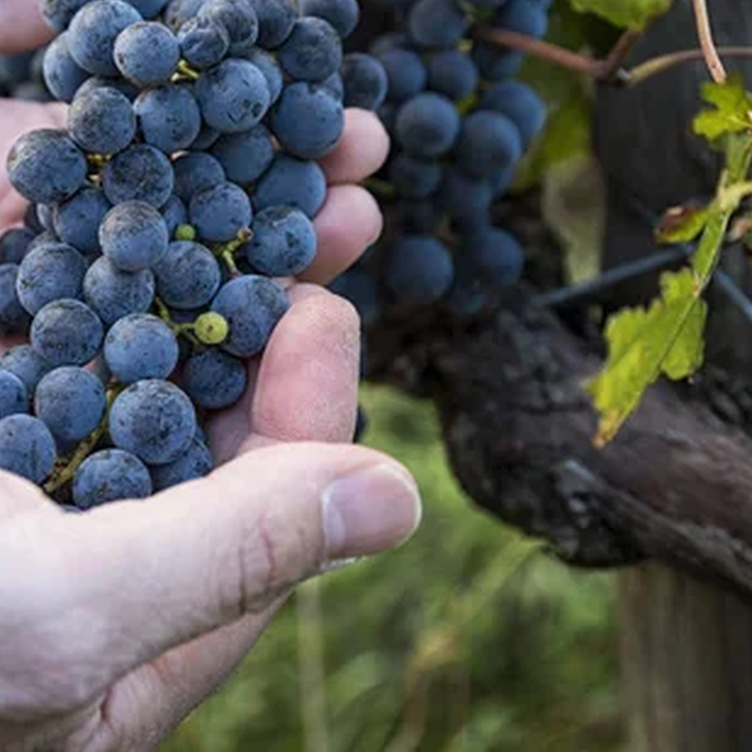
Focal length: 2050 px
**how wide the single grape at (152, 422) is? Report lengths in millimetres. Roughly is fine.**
17mm.

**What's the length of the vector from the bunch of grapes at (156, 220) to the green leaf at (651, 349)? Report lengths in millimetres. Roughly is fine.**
111mm.

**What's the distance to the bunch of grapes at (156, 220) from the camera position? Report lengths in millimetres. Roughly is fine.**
429mm.

